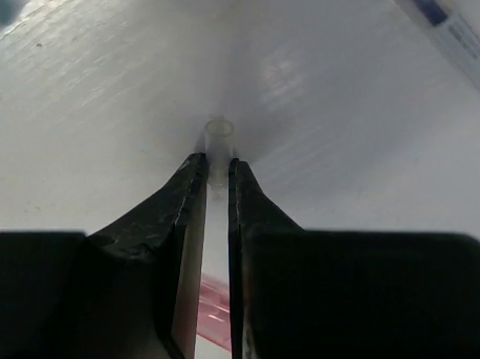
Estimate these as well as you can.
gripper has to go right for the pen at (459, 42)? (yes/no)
yes
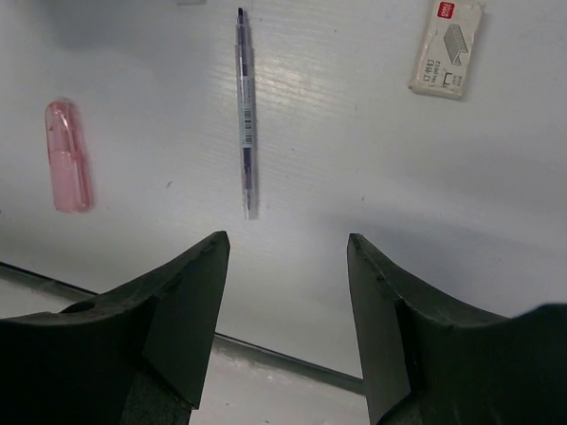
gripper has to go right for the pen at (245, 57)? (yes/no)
no
